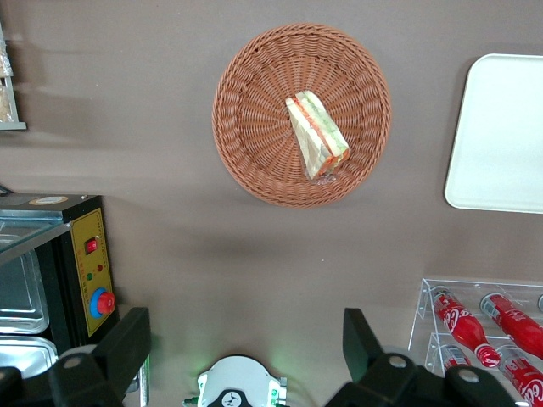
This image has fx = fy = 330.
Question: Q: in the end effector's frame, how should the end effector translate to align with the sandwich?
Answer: Right 80 mm, up 102 mm.

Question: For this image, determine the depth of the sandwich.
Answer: ~493 mm.

